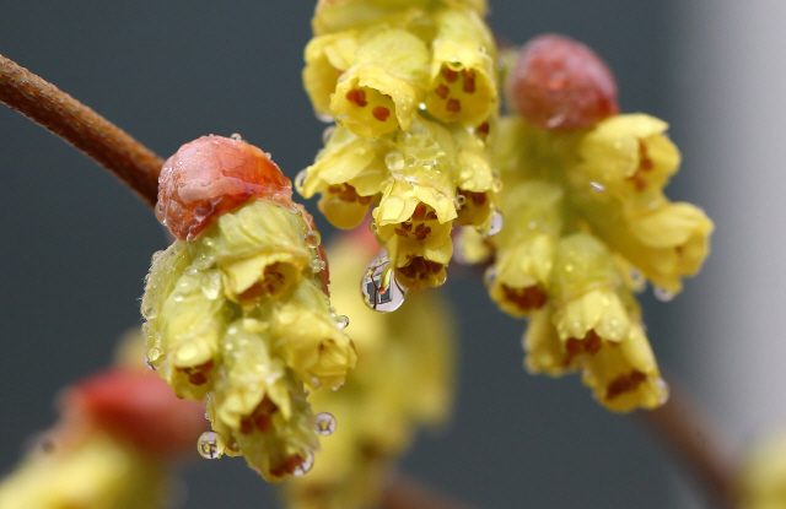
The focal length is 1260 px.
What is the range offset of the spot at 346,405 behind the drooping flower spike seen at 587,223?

around 42 millimetres

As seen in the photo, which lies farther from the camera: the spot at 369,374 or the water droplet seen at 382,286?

the spot at 369,374

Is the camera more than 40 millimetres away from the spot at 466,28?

yes

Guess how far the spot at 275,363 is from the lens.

around 79 millimetres

